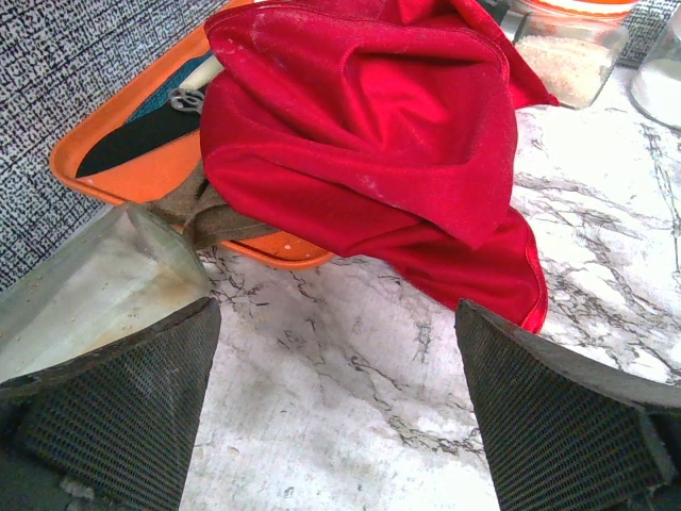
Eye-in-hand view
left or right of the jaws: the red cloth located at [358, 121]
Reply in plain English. For alignment with the red cloth located at [358, 121], the direction of travel is right.
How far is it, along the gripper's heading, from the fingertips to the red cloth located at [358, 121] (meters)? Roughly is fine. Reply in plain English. Only counting the approach direction, the red cloth located at [358, 121] is forward of the fingertip plane by 0.14 m.
